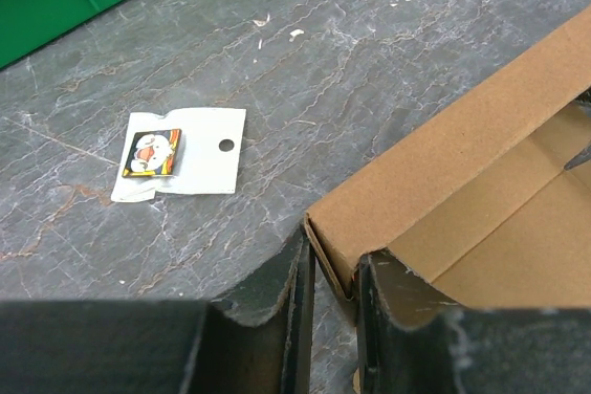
**Question:** Compared with the cardboard at pixel (474, 201), is the small white card at pixel (203, 162) further right or left in the photo?
**Answer:** Left

**Question:** is the small white card at pixel (203, 162) less than 3 cm across
(yes/no)
**Answer:** No

